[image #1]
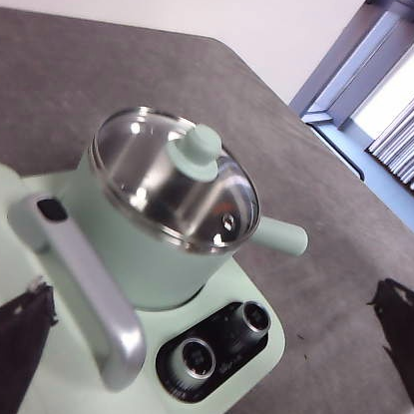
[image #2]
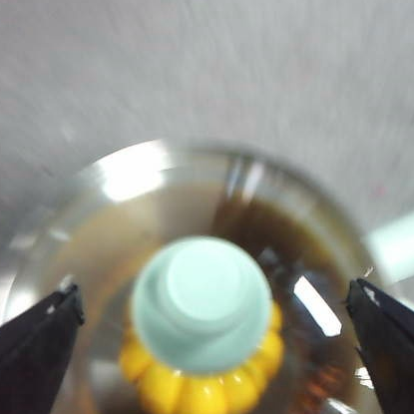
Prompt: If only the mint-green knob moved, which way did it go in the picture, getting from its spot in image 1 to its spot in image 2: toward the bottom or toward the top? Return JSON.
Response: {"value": "toward the bottom"}

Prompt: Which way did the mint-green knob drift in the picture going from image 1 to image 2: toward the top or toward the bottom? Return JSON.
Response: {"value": "toward the bottom"}

